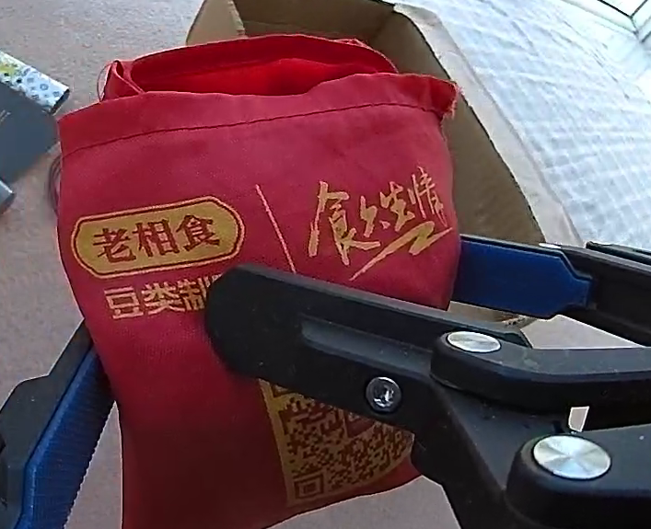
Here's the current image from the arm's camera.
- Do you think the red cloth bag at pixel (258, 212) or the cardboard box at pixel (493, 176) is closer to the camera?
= red cloth bag
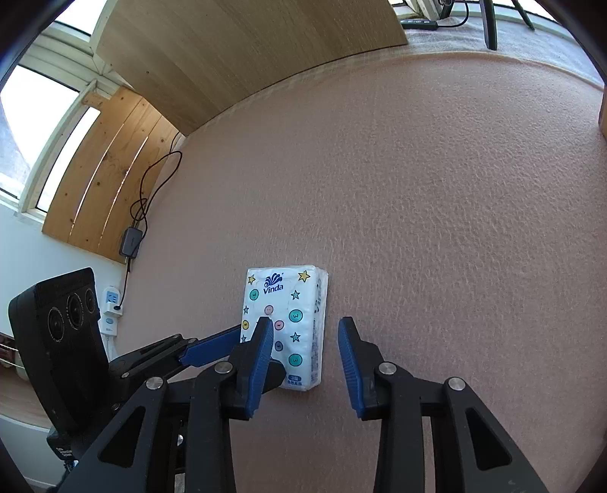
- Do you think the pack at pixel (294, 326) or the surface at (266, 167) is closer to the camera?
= pack at pixel (294, 326)
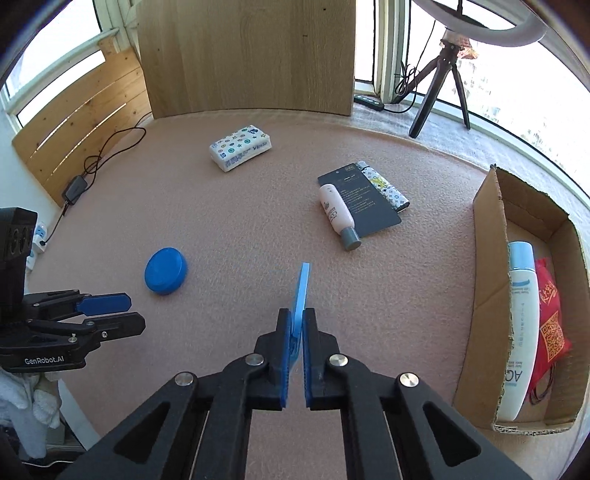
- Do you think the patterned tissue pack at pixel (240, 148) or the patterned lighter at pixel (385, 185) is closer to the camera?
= patterned lighter
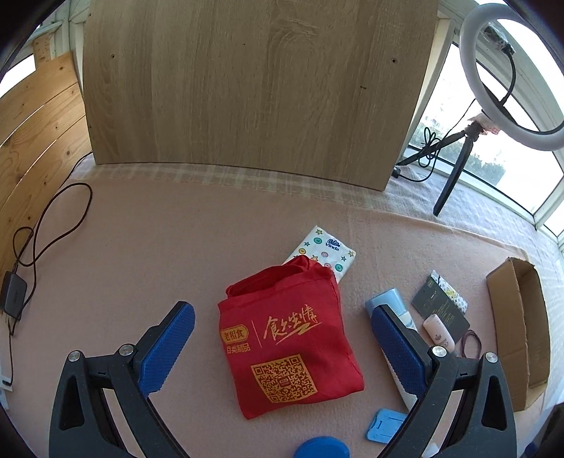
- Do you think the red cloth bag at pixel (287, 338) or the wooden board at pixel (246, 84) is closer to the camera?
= red cloth bag
